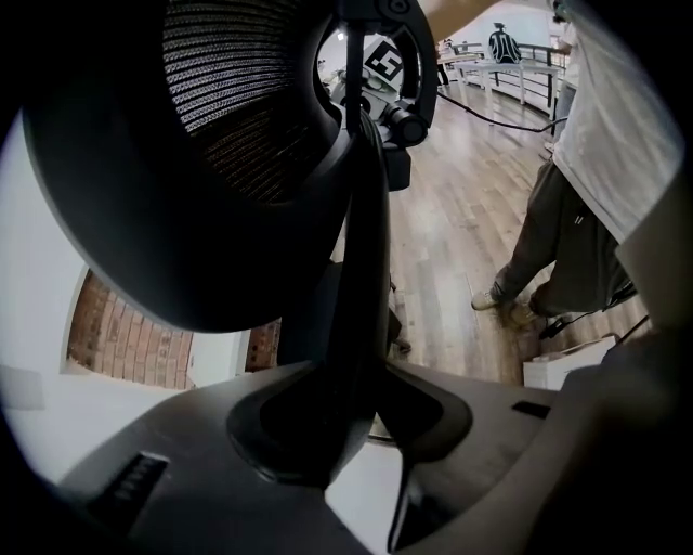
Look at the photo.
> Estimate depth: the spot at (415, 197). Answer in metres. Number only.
1.39
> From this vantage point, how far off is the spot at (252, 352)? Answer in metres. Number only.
1.11
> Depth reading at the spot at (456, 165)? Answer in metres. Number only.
1.30
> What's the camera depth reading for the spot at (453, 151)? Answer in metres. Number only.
1.40
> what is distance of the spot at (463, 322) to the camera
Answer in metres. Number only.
0.84
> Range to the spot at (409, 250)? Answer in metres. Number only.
1.21
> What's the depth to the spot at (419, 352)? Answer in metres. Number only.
0.90
